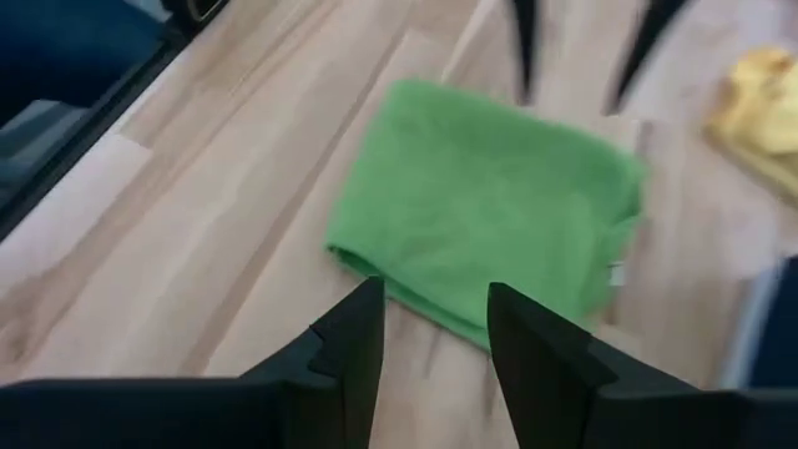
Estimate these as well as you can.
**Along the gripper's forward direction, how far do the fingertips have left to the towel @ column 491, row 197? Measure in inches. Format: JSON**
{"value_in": 7.2}

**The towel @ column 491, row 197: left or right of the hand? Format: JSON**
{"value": "right"}

